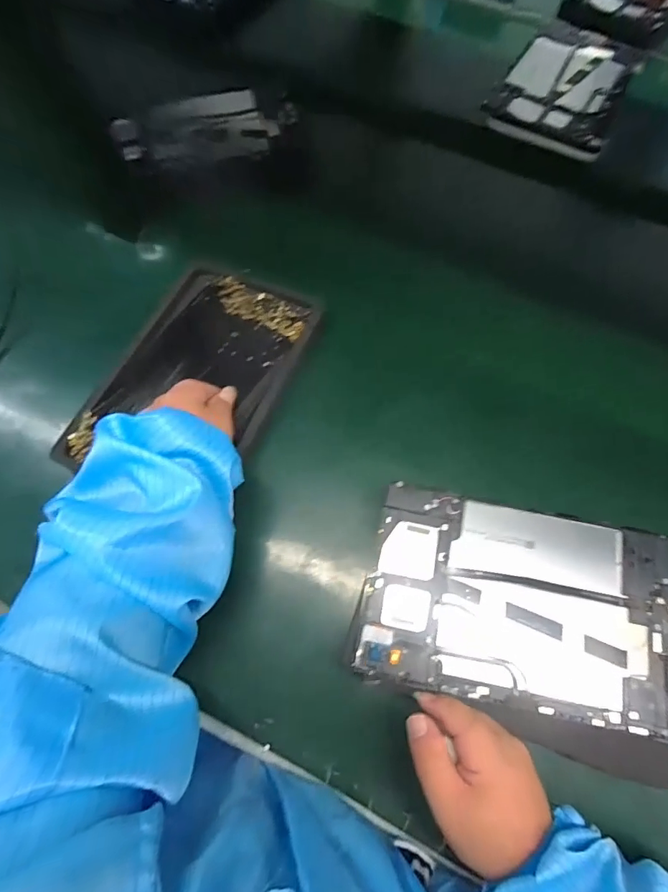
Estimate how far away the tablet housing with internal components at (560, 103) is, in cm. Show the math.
Opposite edges: (491, 91), (607, 140)
Actual span ≈ 17.4 cm
Span in the image = √((607 - 491)² + (140 - 91)²) = 126 px
Focal length ≈ 440 px
Depth = focal length × actual span / span in the image = 440 × 17.4 / 126 = 60.8 cm
